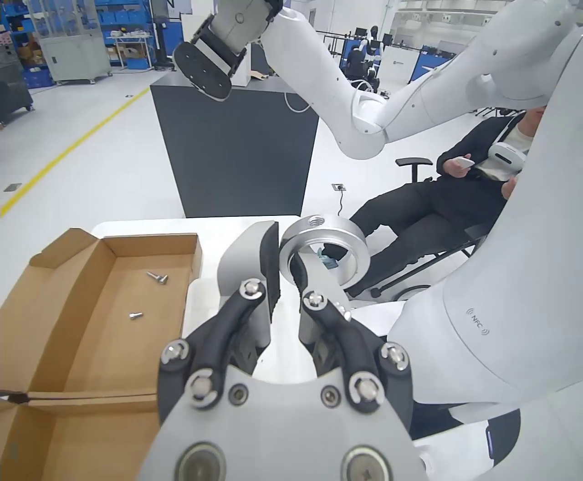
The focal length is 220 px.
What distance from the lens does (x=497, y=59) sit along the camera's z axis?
25.2 cm

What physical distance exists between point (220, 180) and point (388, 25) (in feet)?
22.793

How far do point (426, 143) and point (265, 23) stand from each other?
4.197m

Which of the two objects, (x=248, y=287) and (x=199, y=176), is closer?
(x=248, y=287)

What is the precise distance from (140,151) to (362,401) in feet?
9.771

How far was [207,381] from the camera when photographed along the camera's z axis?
5.8 centimetres

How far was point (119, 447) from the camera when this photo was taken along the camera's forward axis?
288 mm

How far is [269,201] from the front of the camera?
135.3cm

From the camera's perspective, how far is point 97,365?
1.181 feet

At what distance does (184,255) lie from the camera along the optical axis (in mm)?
538

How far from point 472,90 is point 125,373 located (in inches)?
28.58

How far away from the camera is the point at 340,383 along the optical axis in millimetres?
62

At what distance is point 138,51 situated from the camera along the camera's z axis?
464.3 centimetres

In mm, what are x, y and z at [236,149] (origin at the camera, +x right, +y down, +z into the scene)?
(-236, -470, 1076)

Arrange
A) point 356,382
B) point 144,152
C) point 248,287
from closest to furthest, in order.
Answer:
point 356,382 < point 248,287 < point 144,152

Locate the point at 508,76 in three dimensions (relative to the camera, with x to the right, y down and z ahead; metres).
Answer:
(0.305, -0.227, 0.257)

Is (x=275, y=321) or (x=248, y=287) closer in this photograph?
(x=248, y=287)
